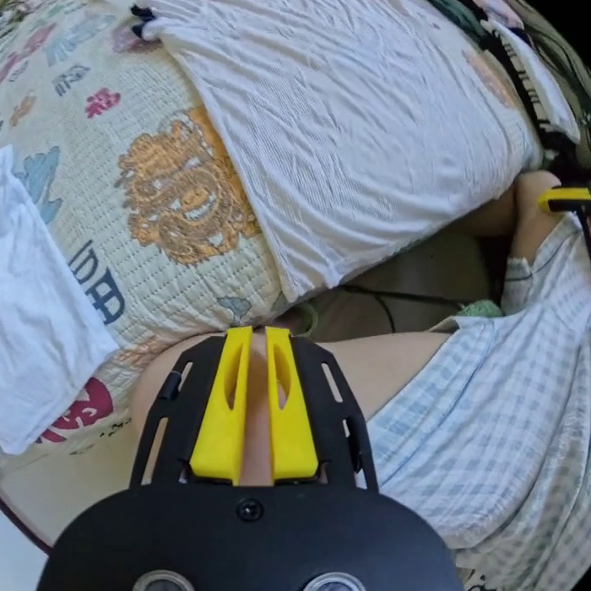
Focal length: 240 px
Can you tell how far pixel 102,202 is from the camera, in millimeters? 177 millimeters
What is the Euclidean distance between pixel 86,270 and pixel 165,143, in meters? 0.151 meters
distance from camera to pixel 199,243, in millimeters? 202 millimeters
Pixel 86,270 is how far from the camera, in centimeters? 17.3 centimeters
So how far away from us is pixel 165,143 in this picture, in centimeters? 19.3 centimeters
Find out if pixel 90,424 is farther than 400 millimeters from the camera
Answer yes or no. no
